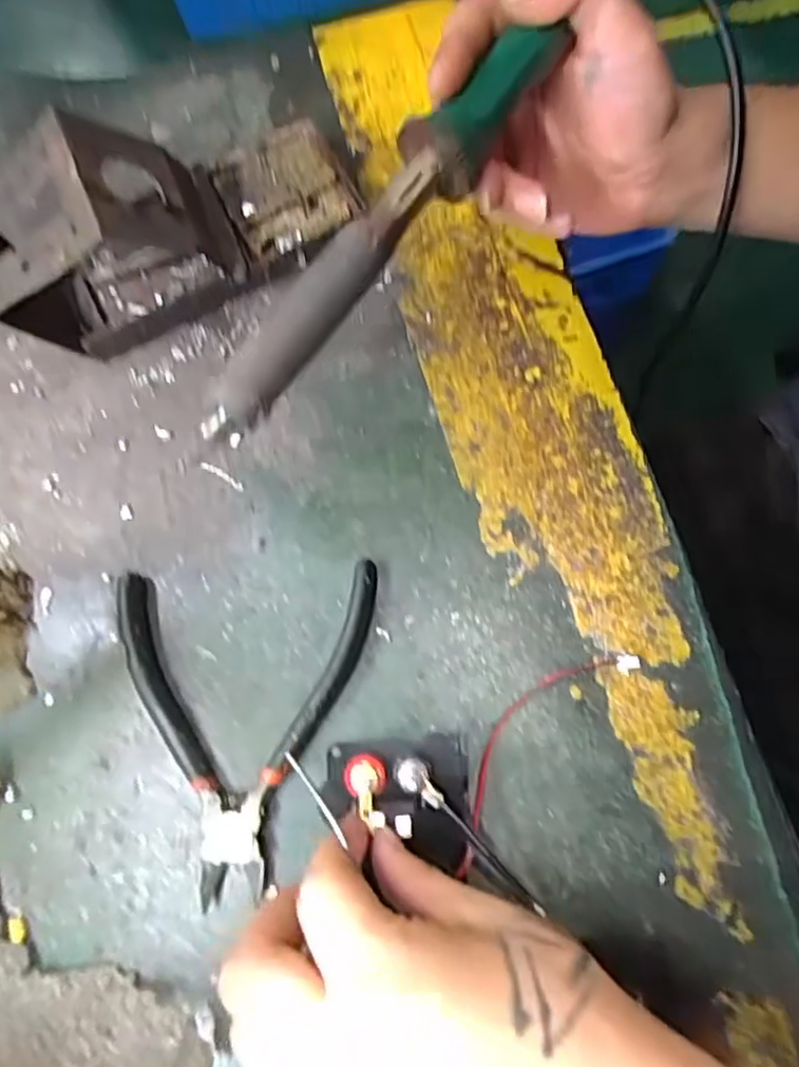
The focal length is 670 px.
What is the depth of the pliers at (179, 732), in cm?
29.2
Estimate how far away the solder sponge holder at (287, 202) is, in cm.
36.3
